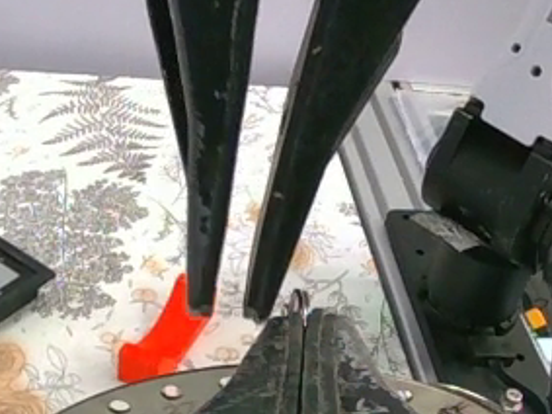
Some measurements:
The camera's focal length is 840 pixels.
| the point at 75,196 camera range | 60.7cm. |
| the point at 471,63 compared to the point at 285,321, nearer | The point at 285,321. |
| the point at 449,176 camera depth | 47.5cm. |
| the point at 357,270 depth | 58.4cm. |
